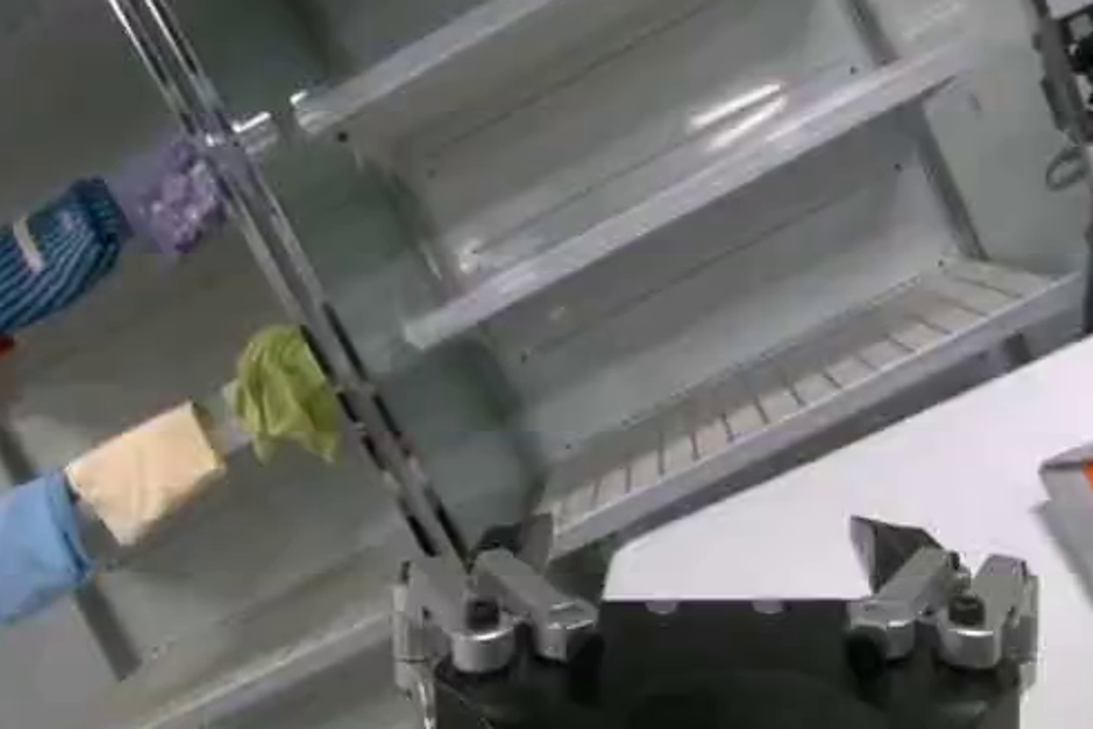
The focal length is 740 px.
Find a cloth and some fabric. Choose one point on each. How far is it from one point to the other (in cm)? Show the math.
Cloth: at (16, 547), depth ~ 109.8 cm
Fabric: at (283, 398), depth ~ 103.7 cm
Difference in the image plane ~ 49.1 cm
Depth difference = 109.8 - 103.7 = 6.1 cm
Distance = sqrt(difference in the image plane**2 + depth difference**2) = sqrt(49.1**2 + 6.1**2) = 49.5 cm
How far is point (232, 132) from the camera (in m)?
0.901
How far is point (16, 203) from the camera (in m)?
1.333
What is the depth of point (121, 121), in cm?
131.5
